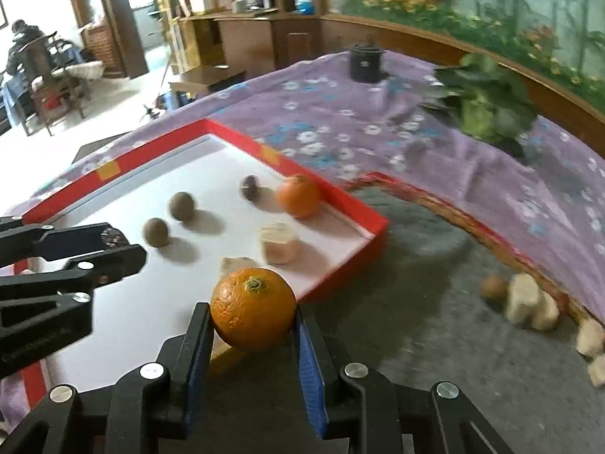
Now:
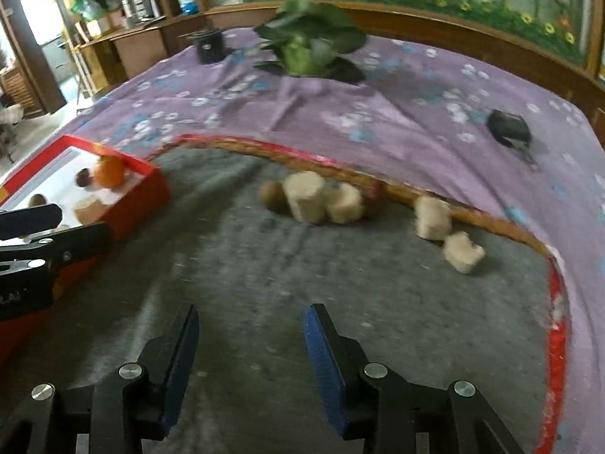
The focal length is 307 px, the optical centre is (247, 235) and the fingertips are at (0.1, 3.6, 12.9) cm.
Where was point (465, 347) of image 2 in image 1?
[584, 447]
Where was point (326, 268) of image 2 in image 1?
[523, 372]
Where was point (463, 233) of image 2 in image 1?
[604, 354]
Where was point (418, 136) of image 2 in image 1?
[576, 243]
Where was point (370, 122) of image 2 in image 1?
[547, 220]
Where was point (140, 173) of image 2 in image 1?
[350, 216]
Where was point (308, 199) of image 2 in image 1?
[528, 305]
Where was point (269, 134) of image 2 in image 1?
[467, 205]
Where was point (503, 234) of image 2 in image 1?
out of view
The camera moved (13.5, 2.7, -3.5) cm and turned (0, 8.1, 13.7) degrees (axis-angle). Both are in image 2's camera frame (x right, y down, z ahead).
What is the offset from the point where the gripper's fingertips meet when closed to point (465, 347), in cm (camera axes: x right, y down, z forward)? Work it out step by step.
Same point in image 1: (584, 447)
Lens distortion: too large to triangulate
Depth by eye ≈ 13.4 cm
Right of the camera ≈ 12.5 cm
Down from the camera ≈ 6.4 cm
From the fingertips = (right, down, depth) − fingertips = (12.5, 6.4, 13.4) − (0.1, 3.6, 12.9) = (12.4, 2.8, 0.5) cm
Between the fingers? no
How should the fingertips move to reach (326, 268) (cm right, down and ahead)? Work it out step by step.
Same point in image 1: (523, 372)
Lens distortion: too large to triangulate
Depth by eye ≈ 18.8 cm
Right of the camera ≈ 5.0 cm
Down from the camera ≈ 2.1 cm
From the fingertips = (right, down, depth) − fingertips = (5.0, 2.1, 18.8) − (0.1, 3.6, 12.9) = (4.9, -1.5, 5.9) cm
Between the fingers? no
